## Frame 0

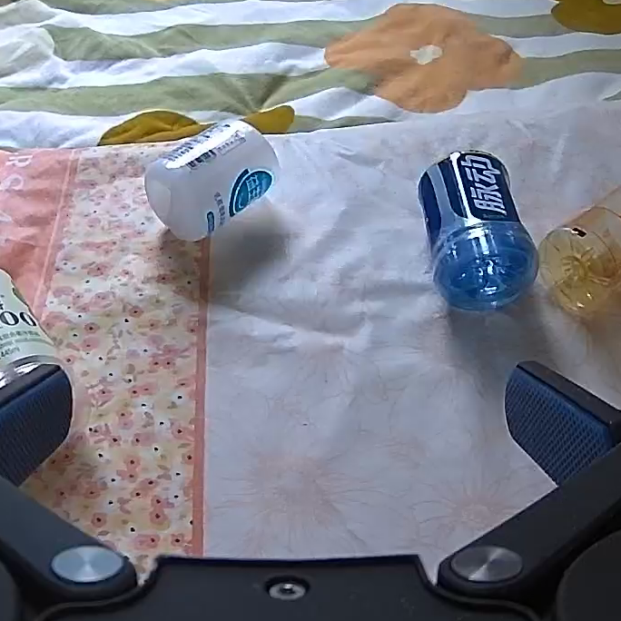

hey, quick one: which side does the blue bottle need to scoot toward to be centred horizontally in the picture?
left

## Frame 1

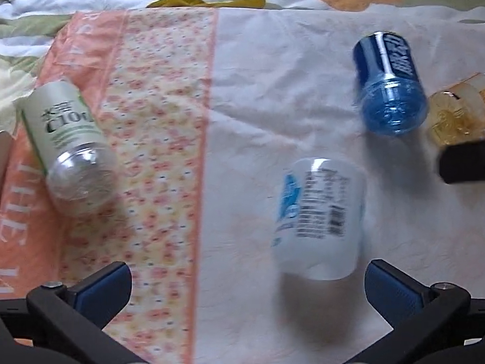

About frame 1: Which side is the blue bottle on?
right

